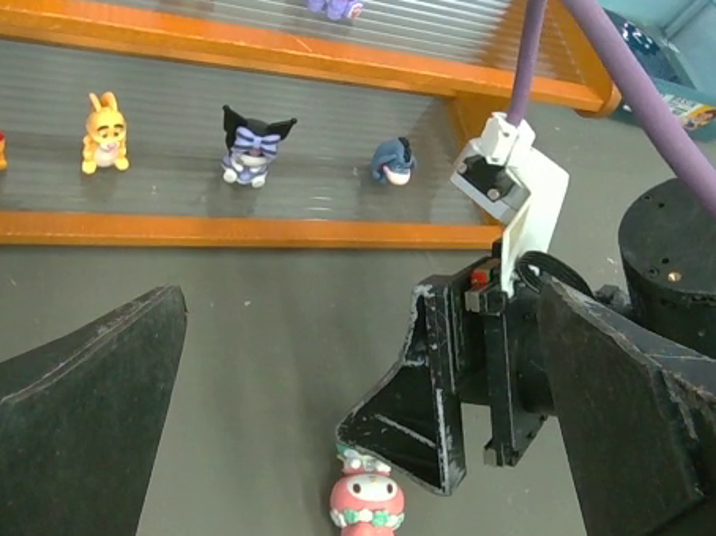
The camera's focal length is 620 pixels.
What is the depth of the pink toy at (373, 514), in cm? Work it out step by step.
Real size ≈ 4.2 cm
Opposite edges: (330, 512), (403, 517)
Size in pixels = √((403 − 330)² + (517 − 512)²) = 73 px
Distance = focal length × real size / size in pixels = 620 × 4.2 / 73 = 35.7 cm
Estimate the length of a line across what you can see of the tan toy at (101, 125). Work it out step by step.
Real size ≈ 4.5 cm
Opposite edges: (100, 100), (105, 166)
Size in pixels = √((105 − 100)² + (166 − 100)²) = 66 px
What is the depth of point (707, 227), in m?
0.20
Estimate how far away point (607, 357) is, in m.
0.11
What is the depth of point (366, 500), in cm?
34.8
